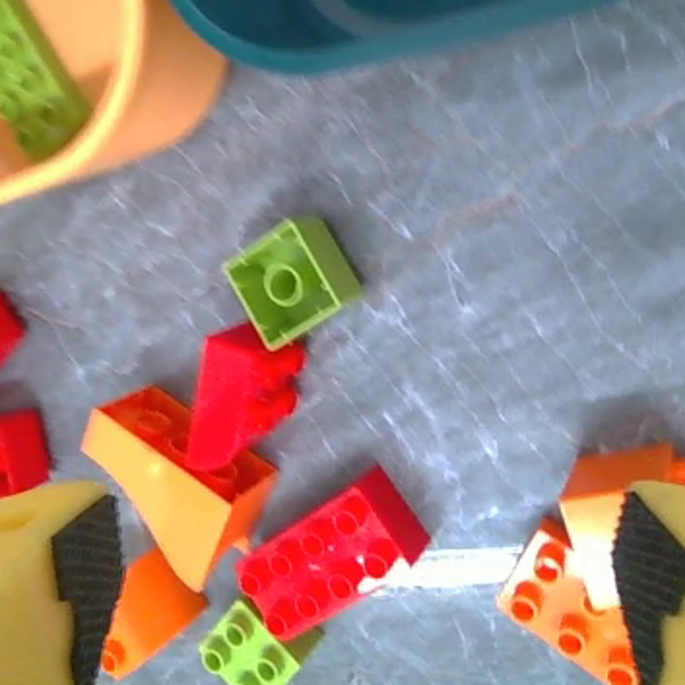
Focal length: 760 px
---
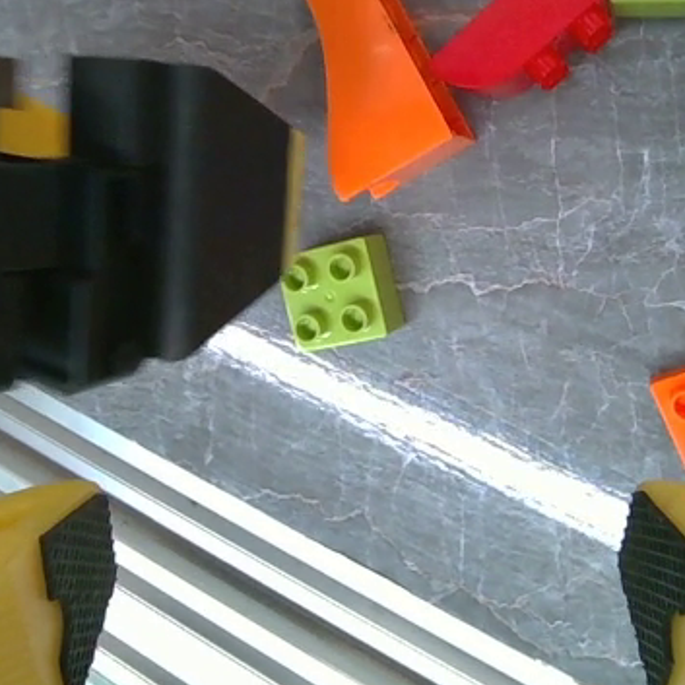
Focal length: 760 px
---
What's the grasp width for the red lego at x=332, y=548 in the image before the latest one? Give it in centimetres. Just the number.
3.0

